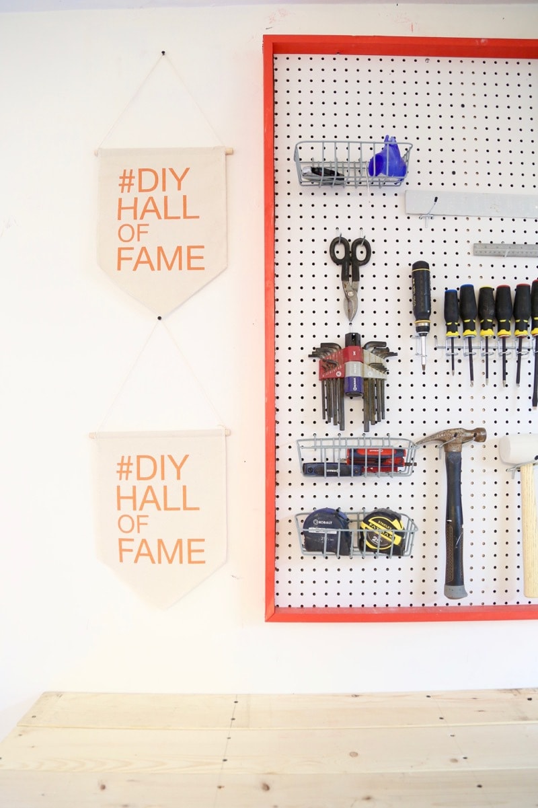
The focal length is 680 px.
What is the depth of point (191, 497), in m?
1.37
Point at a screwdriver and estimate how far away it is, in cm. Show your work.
Pixel: (421, 303)
Endpoints: (420, 261), (424, 372)
Size in pixels = sqrt((424 - 420)^2 + (372 - 261)^2) = 111 px
Actual size: about 21.4 cm
Depth = focal length * actual size / size in pixels = 680 * 21.4 / 111 = 131.1 cm
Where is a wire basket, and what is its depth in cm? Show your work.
Pixel: (356, 537)
Endpoints: (300, 537), (414, 535)
Size in pixels = sqrt((414 - 300)^2 + (537 - 535)^2) = 114 px
Actual size: about 21.5 cm
Depth = focal length * actual size / size in pixels = 680 * 21.5 / 114 = 128.2 cm
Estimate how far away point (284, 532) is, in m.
1.35
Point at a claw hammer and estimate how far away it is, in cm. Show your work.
Pixel: (454, 504)
Endpoints: (454, 430), (454, 599)
Size in pixels = 599 - 430 = 169 px
Actual size: about 32.6 cm
Depth = focal length * actual size / size in pixels = 680 * 32.6 / 169 = 131.2 cm
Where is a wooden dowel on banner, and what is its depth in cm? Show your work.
Pixel: (226, 151)
Endpoints: (93, 153), (233, 149)
Size in pixels = sqrt((233 - 93)^2 + (153 - 149)^2) = 140 px
Actual size: about 28.4 cm
Depth = focal length * actual size / size in pixels = 680 * 28.4 / 140 = 137.9 cm
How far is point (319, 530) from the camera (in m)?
1.27
